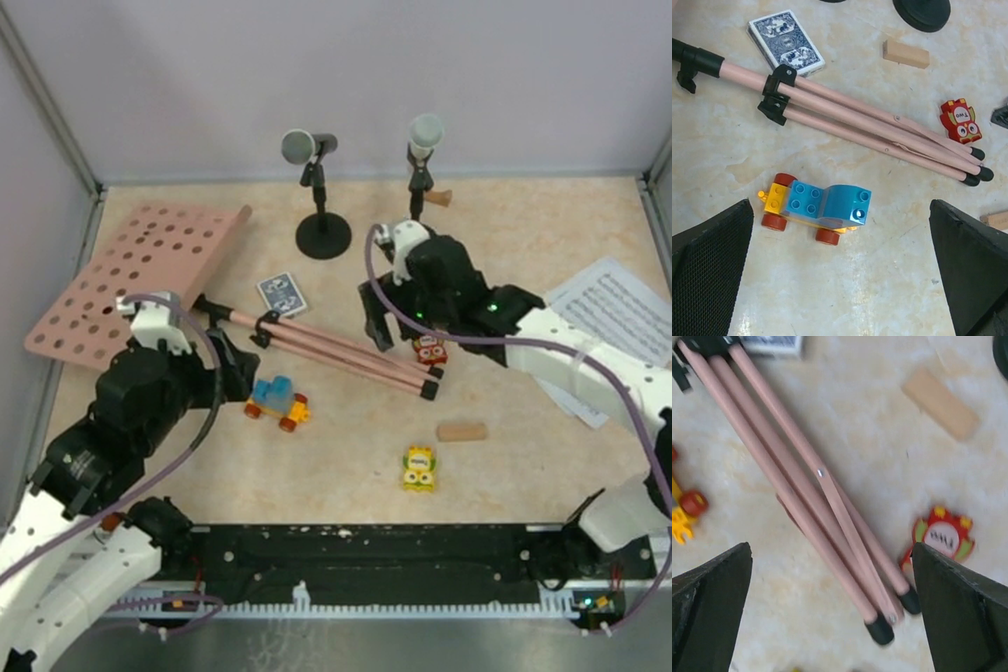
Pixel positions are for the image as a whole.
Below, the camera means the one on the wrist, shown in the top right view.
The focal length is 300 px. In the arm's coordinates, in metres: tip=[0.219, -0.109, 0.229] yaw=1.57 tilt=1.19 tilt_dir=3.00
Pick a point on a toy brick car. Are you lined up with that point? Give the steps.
Toy brick car: at (820, 205)
Spot straight below the gripper: (776, 238)
Offset right in the picture ≈ 0.030 m
Offset up in the picture ≈ 0.028 m
Picture right, in the arm's axes = (cos(yaw), sin(yaw)) = (cos(1.57), sin(1.57)) = (0.001, 1.000)
Picture up, in the arm's axes = (-sin(yaw), cos(yaw)) = (-1.000, 0.001)
Move = offset right * picture right + offset up * picture up = 0.030 * (0.001, 1.000) + 0.028 * (-1.000, 0.001) = (-0.028, 0.030) m
New position = tip + move = (0.219, -0.109) + (-0.028, 0.030) = (0.191, -0.079) m
Length of the move = sqrt((-0.028)^2 + 0.030^2) = 0.041 m
Lined up (within 0.02 m)? 0.041 >= 0.02, so no
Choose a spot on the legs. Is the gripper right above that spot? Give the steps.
Legs: at (855, 119)
Spot straight below the gripper: (776, 238)
Offset right in the picture ≈ 0.077 m
Offset up in the picture ≈ 0.139 m
Picture right, in the arm's axes = (cos(yaw), sin(yaw)) = (cos(1.57), sin(1.57)) = (0.001, 1.000)
Picture up, in the arm's axes = (-sin(yaw), cos(yaw)) = (-1.000, 0.001)
Move = offset right * picture right + offset up * picture up = 0.077 * (0.001, 1.000) + 0.139 * (-1.000, 0.001) = (-0.139, 0.077) m
New position = tip + move = (0.219, -0.109) + (-0.139, 0.077) = (0.080, -0.032) m
Length of the move = sqrt((-0.139)^2 + 0.077^2) = 0.159 m
Lined up (within 0.02 m)? 0.159 >= 0.02, so no
